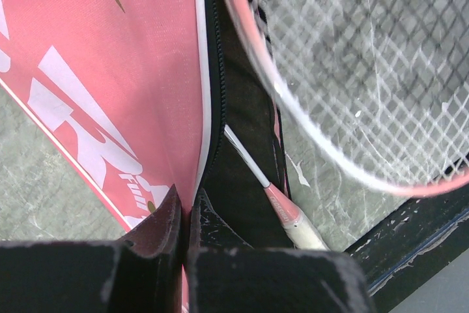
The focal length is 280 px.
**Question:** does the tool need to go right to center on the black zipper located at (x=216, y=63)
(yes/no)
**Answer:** yes

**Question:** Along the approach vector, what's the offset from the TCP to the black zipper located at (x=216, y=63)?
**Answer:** ~0.8 centimeters

